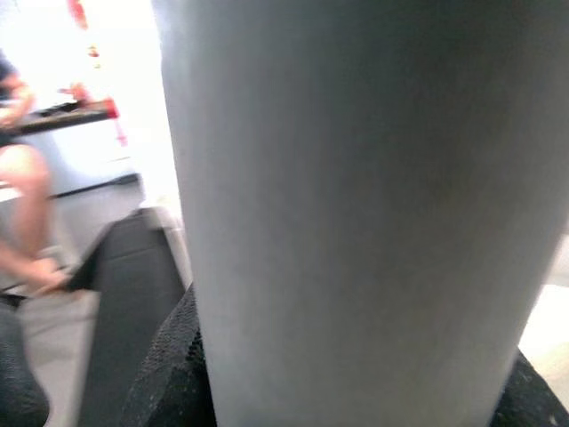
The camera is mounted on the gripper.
As far as I can tell, the leg at (355, 205) is 1.7 in from the camera.
The vector from the leg at (355, 205) to the spot at (467, 253) has a length of 0.6 in.
The segment joining the spot at (382, 291) and the spot at (447, 146) has a length of 0.8 in.
The camera is separated from the spot at (228, 219) by 2.0 in.
The spot at (447, 146) appears at a camera distance of 1.6 in.
The spot at (228, 219) lies at a distance from the spot at (429, 195) of about 1.0 in.
The distance between the lens and the spot at (467, 253) is 1.8 in.
